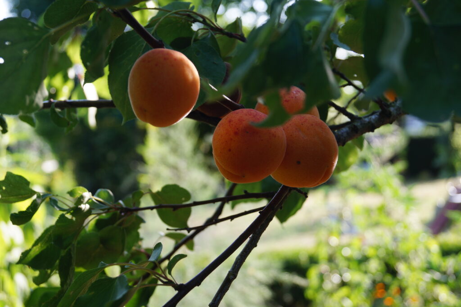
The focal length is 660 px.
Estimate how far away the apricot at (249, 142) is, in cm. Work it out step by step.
Opposite edges: (248, 108), (248, 183)
Actual span ~ 4.9 cm
Span in pixels = 183 - 108 = 75 px
Depth = focal length * actual span / span in pixels = 660 * 4.9 / 75 = 43.1 cm
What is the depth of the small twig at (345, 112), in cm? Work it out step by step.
Opposite edges: (329, 102), (356, 119)
Actual span ~ 2.4 cm
Span in pixels = sqrt((356 - 329)**2 + (119 - 102)**2) = 32 px
Depth = focal length * actual span / span in pixels = 660 * 2.4 / 32 = 49.5 cm
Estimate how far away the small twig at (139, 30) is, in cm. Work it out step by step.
Opposite edges: (117, 9), (162, 48)
Actual span ~ 3.8 cm
Span in pixels = sqrt((162 - 117)**2 + (48 - 9)**2) = 60 px
Depth = focal length * actual span / span in pixels = 660 * 3.8 / 60 = 41.8 cm
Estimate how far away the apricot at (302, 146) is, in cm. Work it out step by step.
Opposite edges: (305, 114), (305, 188)
Actual span ~ 5.0 cm
Span in pixels = 188 - 114 = 74 px
Depth = focal length * actual span / span in pixels = 660 * 5.0 / 74 = 44.6 cm
